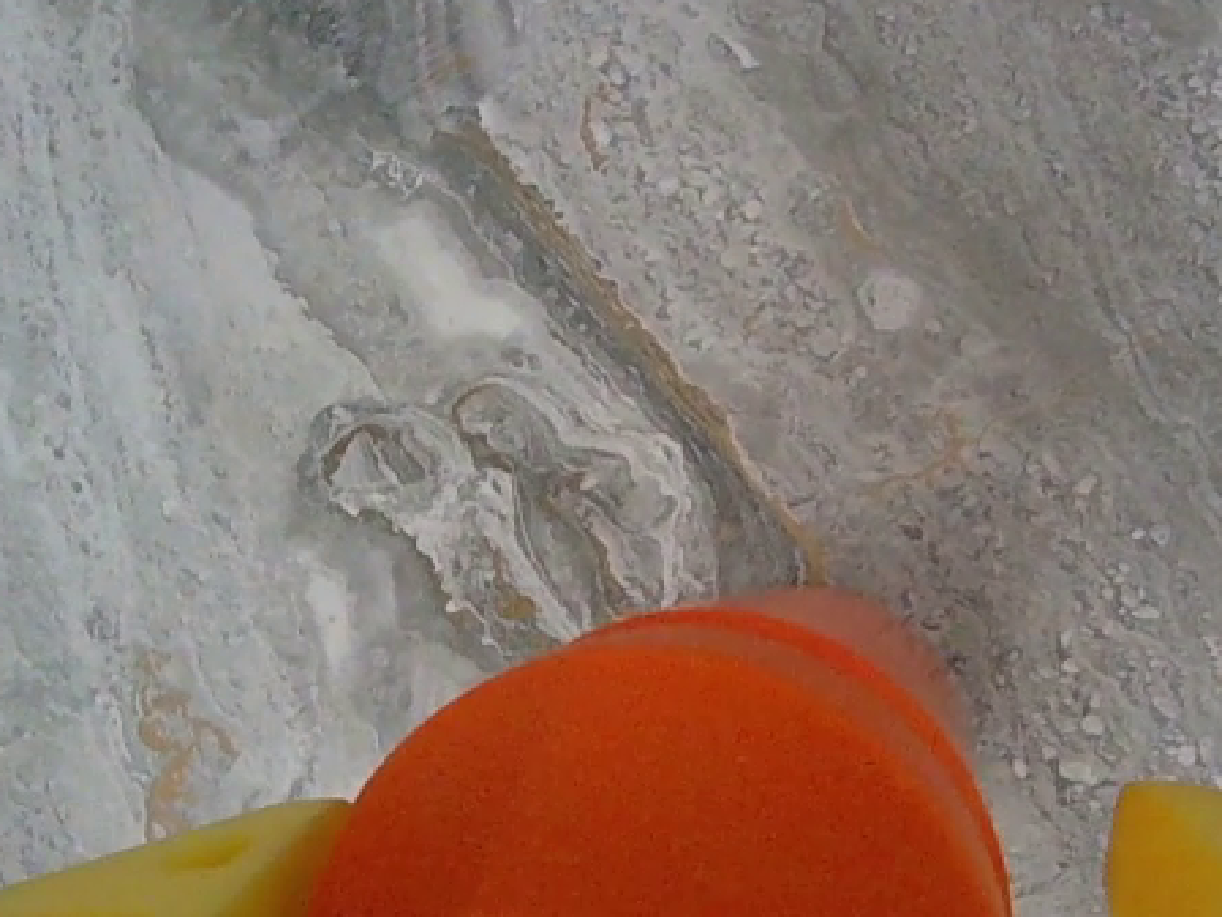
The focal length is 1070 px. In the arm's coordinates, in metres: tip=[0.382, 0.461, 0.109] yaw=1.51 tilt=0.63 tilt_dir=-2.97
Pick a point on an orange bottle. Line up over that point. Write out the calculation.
Orange bottle: at (687, 853)
Going straight down, the gripper lands at: (736, 841)
Gap right in the image ~ 0.002 m
Gap up in the image ~ 0.004 m
Image right, in the arm's axes = (cos(yaw), sin(yaw)) = (cos(1.51), sin(1.51)) = (0.061, 0.998)
Image up, in the arm's axes = (-sin(yaw), cos(yaw)) = (-0.998, 0.061)
Move = gap right * image right + gap up * image up = 0.002 * (0.061, 0.998) + 0.004 * (-0.998, 0.061) = (-0.004, 0.002) m
Target = tip + move = (0.382, 0.461) + (-0.004, 0.002) = (0.378, 0.463) m
Length of the move = sqrt((-0.004)**2 + 0.002**2) = 0.004 m
Lined up before the move (within 0.02 m)? 0.004 < 0.02, so yes
